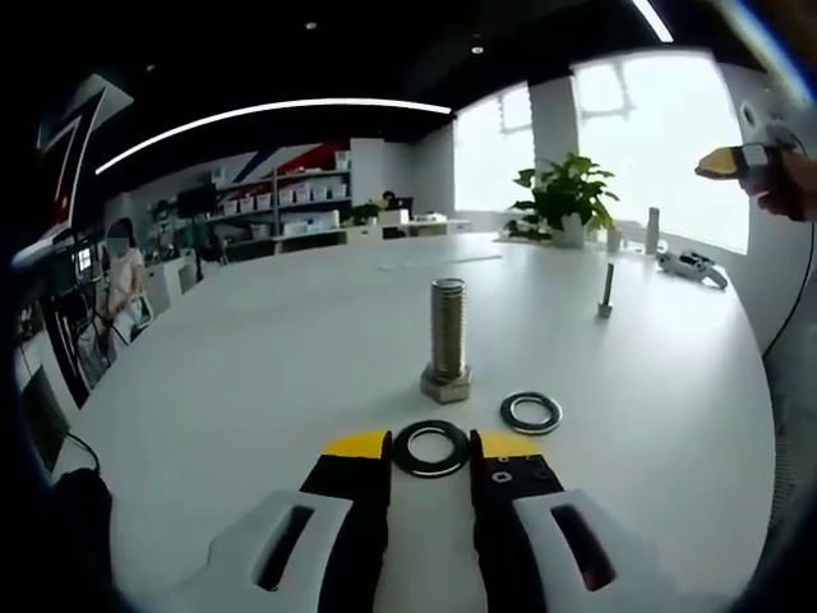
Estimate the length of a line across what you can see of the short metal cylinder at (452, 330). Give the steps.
Physical size ≈ 1.6 cm
Opposite edges: (432, 330), (464, 330)
Size in pixels = 464 - 432 = 32 px
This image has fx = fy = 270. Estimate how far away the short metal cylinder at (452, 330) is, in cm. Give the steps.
Distance = focal length * physical size / size in pixels = 270 * 1.6 / 32 = 13.5 cm
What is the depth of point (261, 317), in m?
0.28
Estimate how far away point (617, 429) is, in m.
0.11
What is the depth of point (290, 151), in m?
4.18
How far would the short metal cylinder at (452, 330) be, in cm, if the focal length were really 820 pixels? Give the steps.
Distance = focal length * physical size / size in pixels = 820 * 1.6 / 32 = 41.0 cm
